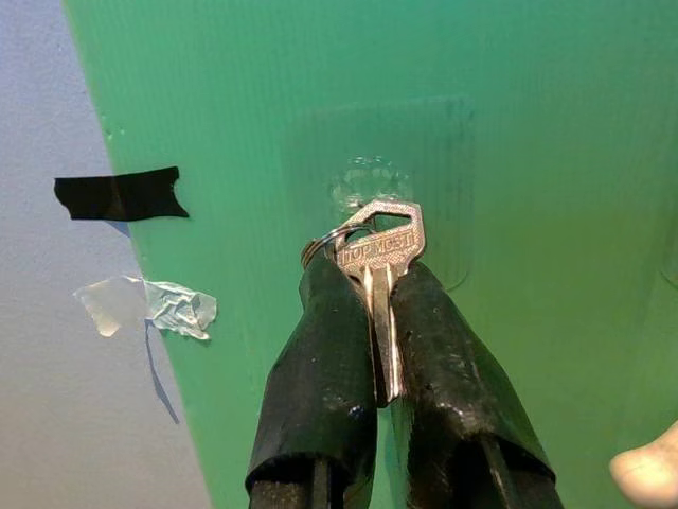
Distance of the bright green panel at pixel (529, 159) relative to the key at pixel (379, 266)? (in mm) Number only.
55
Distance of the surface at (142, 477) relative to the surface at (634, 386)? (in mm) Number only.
259
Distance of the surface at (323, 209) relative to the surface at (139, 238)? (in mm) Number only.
86
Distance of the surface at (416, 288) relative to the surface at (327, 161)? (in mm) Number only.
68
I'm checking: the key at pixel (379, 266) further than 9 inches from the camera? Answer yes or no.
No
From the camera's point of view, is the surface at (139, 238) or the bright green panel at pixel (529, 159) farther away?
surface at (139, 238)
